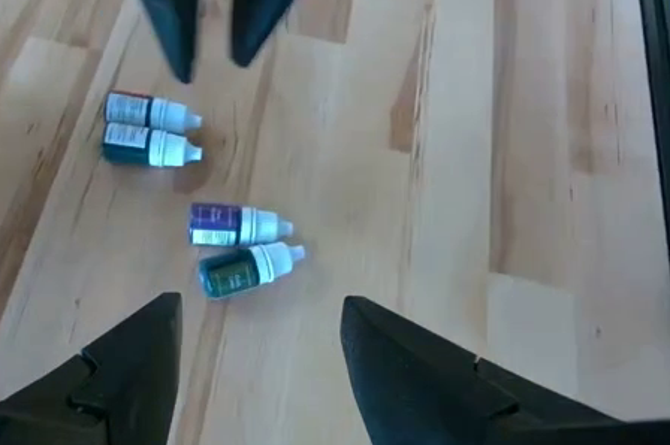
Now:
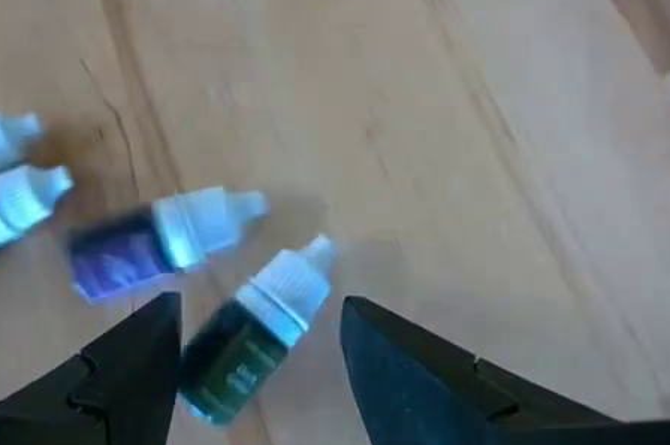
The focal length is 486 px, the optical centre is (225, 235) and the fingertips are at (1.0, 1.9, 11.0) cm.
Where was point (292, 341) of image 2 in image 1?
[264, 280]
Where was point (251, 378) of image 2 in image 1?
[238, 283]
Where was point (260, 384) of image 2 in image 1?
[239, 290]
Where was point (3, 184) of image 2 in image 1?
[172, 140]
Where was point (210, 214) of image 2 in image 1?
[266, 225]
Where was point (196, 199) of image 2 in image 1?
[262, 214]
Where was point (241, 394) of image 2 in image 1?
[230, 288]
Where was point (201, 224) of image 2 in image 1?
[259, 227]
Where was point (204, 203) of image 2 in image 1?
[265, 218]
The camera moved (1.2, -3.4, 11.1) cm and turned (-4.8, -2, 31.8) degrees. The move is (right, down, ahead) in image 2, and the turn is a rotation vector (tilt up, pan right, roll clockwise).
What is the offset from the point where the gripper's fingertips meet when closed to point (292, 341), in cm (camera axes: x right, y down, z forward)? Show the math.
Same point in image 1: (264, 280)
Lens distortion: small
With the camera's turn undone = (264, 280) rotated by (4.8, 2, -31.8) degrees = (287, 209)
Shift in y = 209 - 341 = -132 px
Pixels from centre = 209 - 235 = -26 px
Depth = (focal length * move down - pixels from centre * move ahead) / shift = (486 * (-3.4) - (-26) * 11.1) / (-132) = (-1652.4 - (-288.6)) / (-132) = -1363.8 / (-132) = 10.3 cm
Right of the camera = (x - centre x) * depth / focal length = (292 - 225) * 10.3 / 486 = 1.4 cm
Down from the camera = (y - centre y) * depth / focal length = (341 - 235) * 10.3 / 486 = 2.2 cm
From the fingertips = (right, down, depth) - fingertips = (1.4, 2.2, 10.3) - (1.0, 1.9, 11.0) = (0.4, 0.3, -0.7) cm
Between the fingers? yes
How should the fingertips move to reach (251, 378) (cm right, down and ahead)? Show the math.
Same point in image 1: (238, 283)
Lens distortion: small
With the camera's turn undone = (238, 283) rotated by (4.8, 2, -31.8) degrees = (266, 226)
Shift in y = 226 - 378 = -152 px
Pixels from centre = 226 - 235 = -9 px
Depth = (focal length * move down - pixels from centre * move ahead) / shift = (486 * (-3.4) - (-9) * 11.1) / (-152) = (-1652.4 - (-99.9)) / (-152) = -1552.5 / (-152) = 10.2 cm
Right of the camera = (x - centre x) * depth / focal length = (251 - 225) * 10.2 / 486 = 0.5 cm
Down from the camera = (y - centre y) * depth / focal length = (378 - 235) * 10.2 / 486 = 3.0 cm
From the fingertips = (right, down, depth) - fingertips = (0.5, 3.0, 10.2) - (1.0, 1.9, 11.0) = (-0.5, 1.1, -0.8) cm
Between the fingers? yes
